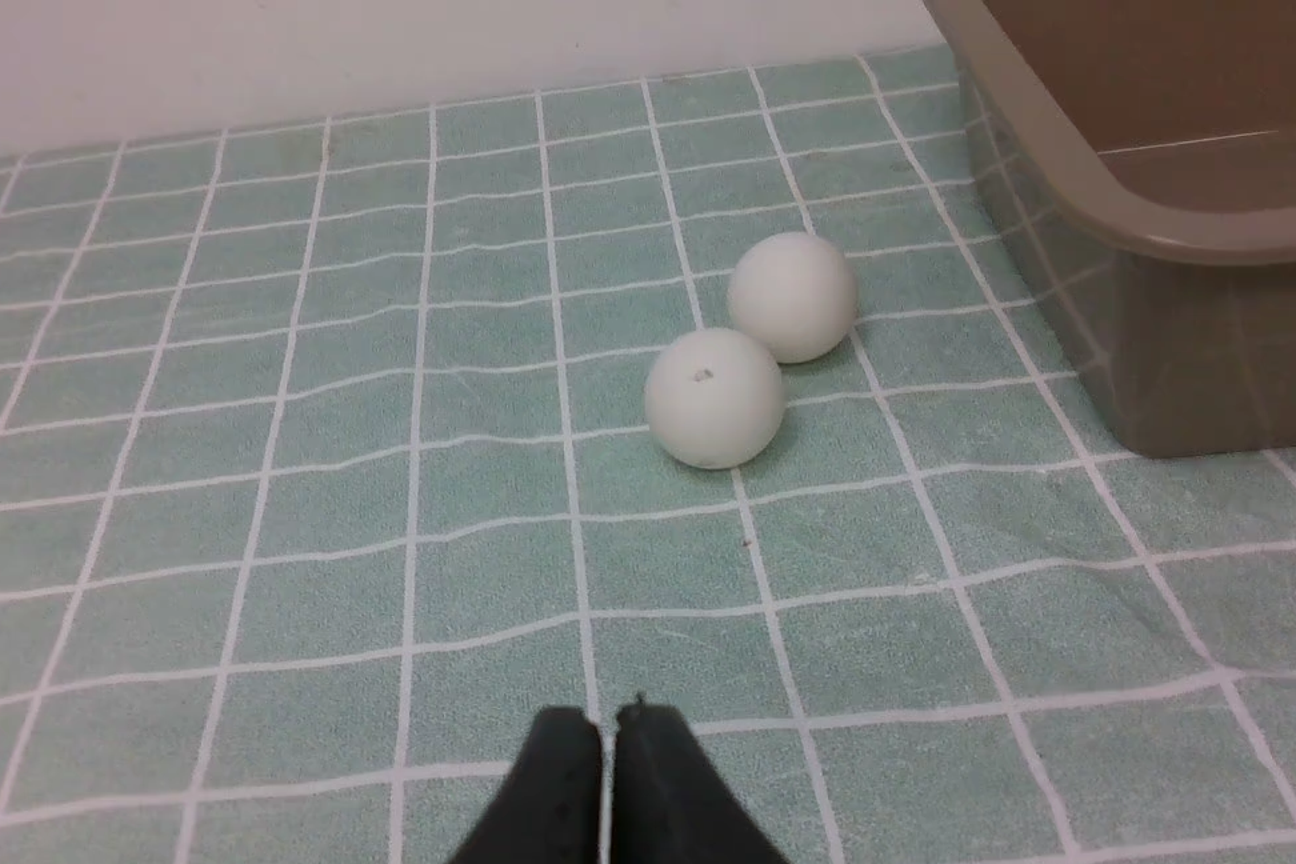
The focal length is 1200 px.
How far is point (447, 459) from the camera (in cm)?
36.3
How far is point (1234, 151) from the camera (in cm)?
43.9
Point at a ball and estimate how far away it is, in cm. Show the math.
Position in the image: (714, 382)
Endpoints: (644, 398), (786, 398)
Size in the image = 786 − 644 = 142 px
Physical size ≈ 3.9 cm
Distance from the camera = focal length × physical size / size in the image = 1200 × 3.9 / 142 = 33.0 cm
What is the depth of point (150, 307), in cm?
45.1
